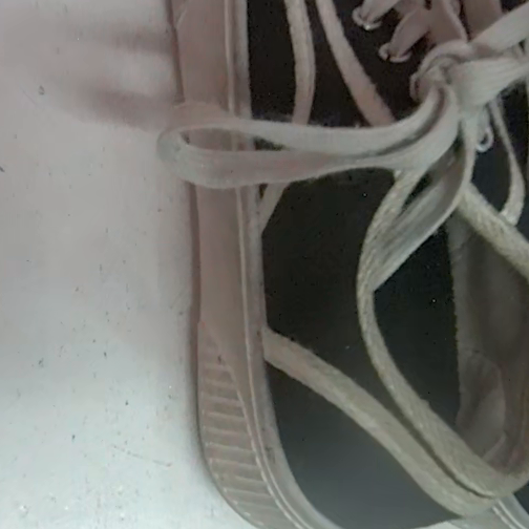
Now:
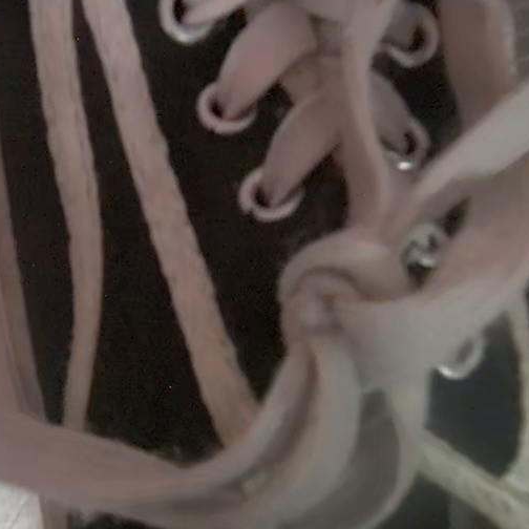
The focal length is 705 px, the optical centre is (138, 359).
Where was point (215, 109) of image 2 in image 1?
[362, 18]
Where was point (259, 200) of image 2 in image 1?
[390, 54]
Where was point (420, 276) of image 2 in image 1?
[479, 73]
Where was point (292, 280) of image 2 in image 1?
[427, 64]
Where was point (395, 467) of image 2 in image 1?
[458, 180]
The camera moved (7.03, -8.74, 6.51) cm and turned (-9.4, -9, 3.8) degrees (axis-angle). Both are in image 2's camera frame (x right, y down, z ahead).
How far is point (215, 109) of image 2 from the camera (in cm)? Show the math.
Same point in image 1: (362, 18)
Lens distortion: small, but non-square pixels can throw off triangulation
Estimated depth: about 9.6 cm
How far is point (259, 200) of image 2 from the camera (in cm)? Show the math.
Same point in image 1: (390, 54)
Lens distortion: small, but non-square pixels can throw off triangulation
Estimated depth: about 9.2 cm
